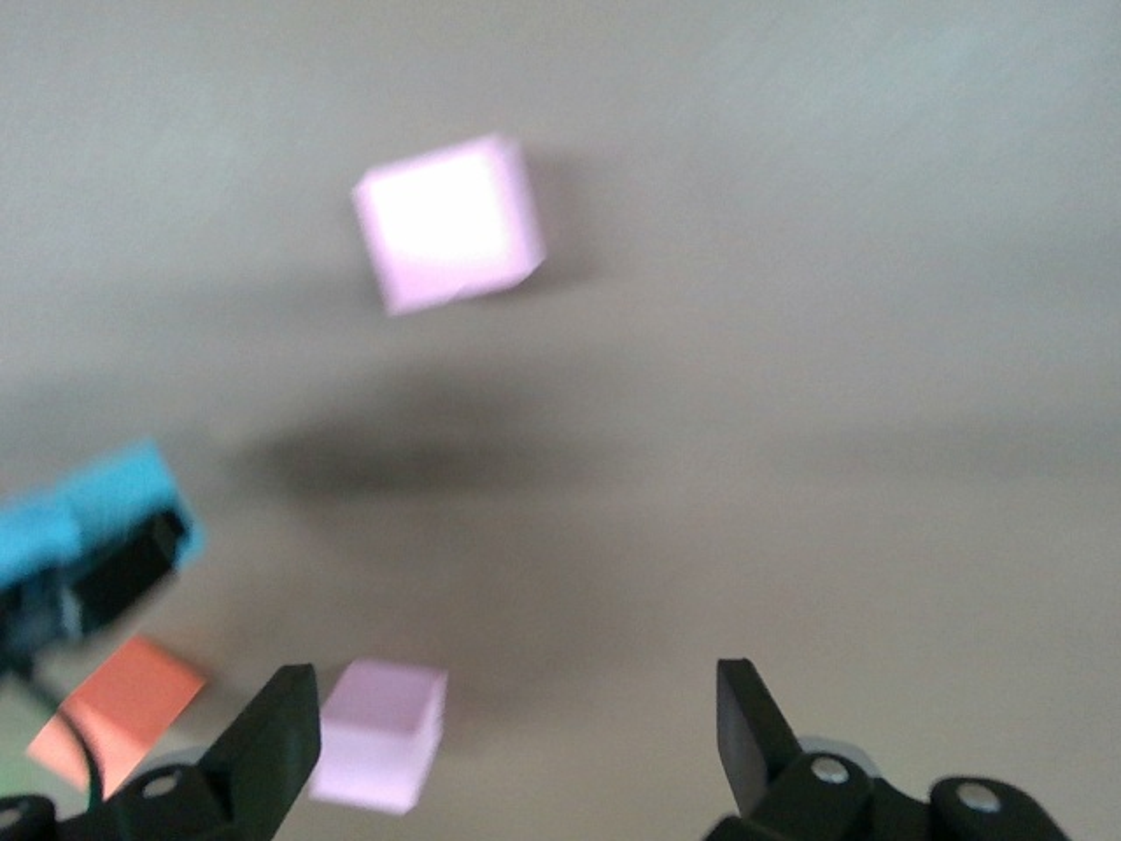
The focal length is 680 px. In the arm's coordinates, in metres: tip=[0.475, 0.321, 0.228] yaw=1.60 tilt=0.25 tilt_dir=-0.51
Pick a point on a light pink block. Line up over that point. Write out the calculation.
Light pink block: pixel (382, 710)
Going straight down, the gripper lands at: (593, 397)
Offset right in the image ~ -0.127 m
Offset up in the image ~ -0.193 m
Image right, in the arm's axes = (cos(yaw), sin(yaw)) = (cos(1.60), sin(1.60)) = (-0.029, 1.000)
Image up, in the arm's axes = (-sin(yaw), cos(yaw)) = (-1.000, -0.029)
Move = offset right * image right + offset up * image up = -0.127 * (-0.029, 1.000) + (-0.193) * (-1.000, -0.029) = (0.197, -0.121) m
Target = tip + move = (0.475, 0.321) + (0.197, -0.121) = (0.672, 0.200) m
Length of the move = sqrt(0.197**2 + (-0.121)**2) = 0.231 m
Lined up to begin with (within 0.02 m)? 0.231 >= 0.02, so no
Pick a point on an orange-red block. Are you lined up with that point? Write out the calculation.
Orange-red block: pixel (126, 705)
Going straight down, the gripper lands at: (593, 397)
Offset right in the image ~ -0.299 m
Offset up in the image ~ -0.202 m
Image right, in the arm's axes = (cos(yaw), sin(yaw)) = (cos(1.60), sin(1.60)) = (-0.029, 1.000)
Image up, in the arm's axes = (-sin(yaw), cos(yaw)) = (-1.000, -0.029)
Move = offset right * image right + offset up * image up = -0.299 * (-0.029, 1.000) + (-0.202) * (-1.000, -0.029) = (0.211, -0.293) m
Target = tip + move = (0.475, 0.321) + (0.211, -0.293) = (0.686, 0.028) m
Length of the move = sqrt(0.211**2 + (-0.293)**2) = 0.361 m
Lined up (within 0.02 m)? 0.361 >= 0.02, so no
